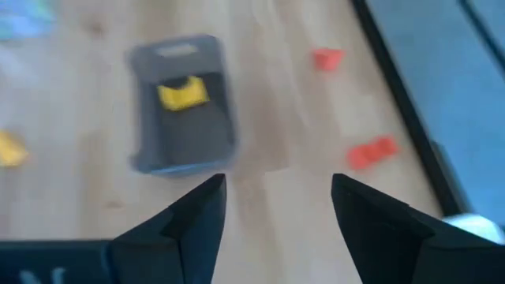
Q: After a vertical cut through the gripper's center, which piece, left or right, should I keep to hold on to the yellow block @ (x=188, y=97)?
A: Left
Q: To place a caption next to the yellow block @ (x=188, y=97) inside the gap between the yellow block @ (x=188, y=97) and the gripper, should it sit to the right or left of the yellow block @ (x=188, y=97)?
A: Right
